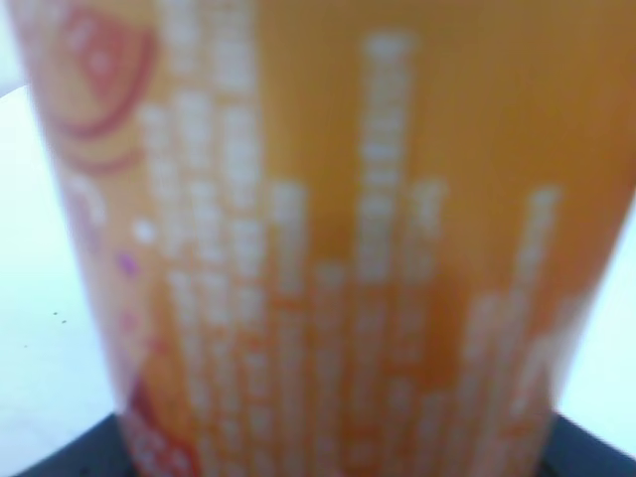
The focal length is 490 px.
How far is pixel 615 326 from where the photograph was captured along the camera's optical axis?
23.0 centimetres

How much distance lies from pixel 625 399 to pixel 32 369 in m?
0.249

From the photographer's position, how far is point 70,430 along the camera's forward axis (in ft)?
0.634

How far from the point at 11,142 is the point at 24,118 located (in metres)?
0.058

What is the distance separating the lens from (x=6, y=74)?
550 millimetres

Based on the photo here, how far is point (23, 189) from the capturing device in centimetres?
34.1

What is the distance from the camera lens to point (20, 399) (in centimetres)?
20.3

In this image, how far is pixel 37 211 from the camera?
31.7cm

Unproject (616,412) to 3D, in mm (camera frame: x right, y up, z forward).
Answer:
(117, -75, 193)

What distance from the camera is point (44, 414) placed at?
19.8 centimetres

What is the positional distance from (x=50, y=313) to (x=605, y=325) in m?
0.267

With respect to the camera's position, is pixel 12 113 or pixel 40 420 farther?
pixel 12 113

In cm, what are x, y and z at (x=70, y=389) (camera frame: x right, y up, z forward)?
(-10.5, -7.0, 20.8)

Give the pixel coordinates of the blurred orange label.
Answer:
(328, 249)

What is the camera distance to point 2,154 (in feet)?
1.269

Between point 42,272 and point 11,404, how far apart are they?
0.088 m
